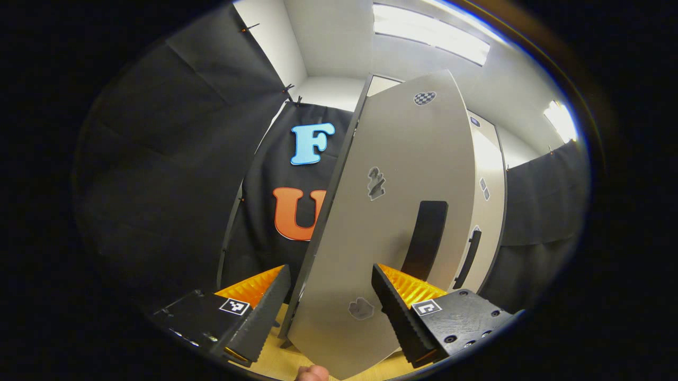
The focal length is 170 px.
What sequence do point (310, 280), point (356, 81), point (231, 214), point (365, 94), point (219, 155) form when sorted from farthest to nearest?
point (356, 81), point (231, 214), point (219, 155), point (365, 94), point (310, 280)

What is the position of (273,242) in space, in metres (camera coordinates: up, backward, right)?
(-0.307, -0.839, -0.350)

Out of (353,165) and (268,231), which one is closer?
(353,165)

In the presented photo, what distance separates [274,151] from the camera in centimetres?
95.8

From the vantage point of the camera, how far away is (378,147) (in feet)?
0.981

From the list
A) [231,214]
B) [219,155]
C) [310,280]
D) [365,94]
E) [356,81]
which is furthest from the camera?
[356,81]

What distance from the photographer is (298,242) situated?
33.20 inches

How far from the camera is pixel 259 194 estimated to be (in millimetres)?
884

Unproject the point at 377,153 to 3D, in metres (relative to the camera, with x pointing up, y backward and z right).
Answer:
(0.082, -0.296, 0.072)

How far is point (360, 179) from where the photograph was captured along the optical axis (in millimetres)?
305

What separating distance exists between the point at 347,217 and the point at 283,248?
689mm

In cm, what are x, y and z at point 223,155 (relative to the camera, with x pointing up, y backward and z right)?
(19.9, -65.9, -54.9)

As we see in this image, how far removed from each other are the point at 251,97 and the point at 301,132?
16.91 inches

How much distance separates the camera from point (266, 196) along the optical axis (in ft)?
2.908

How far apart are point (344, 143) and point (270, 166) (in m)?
0.684

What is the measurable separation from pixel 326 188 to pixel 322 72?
79.52 inches

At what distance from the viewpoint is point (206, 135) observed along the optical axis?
1.710 ft

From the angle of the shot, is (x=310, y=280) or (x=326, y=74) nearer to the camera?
(x=310, y=280)

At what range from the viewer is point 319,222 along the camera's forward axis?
33.3 centimetres

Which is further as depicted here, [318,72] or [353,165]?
[318,72]

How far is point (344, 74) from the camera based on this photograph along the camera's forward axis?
1.740 metres

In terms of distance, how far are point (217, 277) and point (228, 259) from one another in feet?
0.528

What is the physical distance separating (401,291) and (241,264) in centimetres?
102.1
